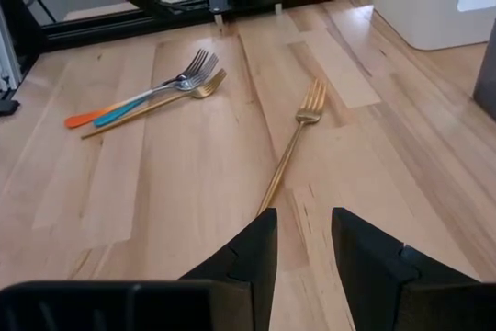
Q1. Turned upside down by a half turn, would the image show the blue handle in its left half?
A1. no

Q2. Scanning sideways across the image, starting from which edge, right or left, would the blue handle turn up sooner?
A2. left

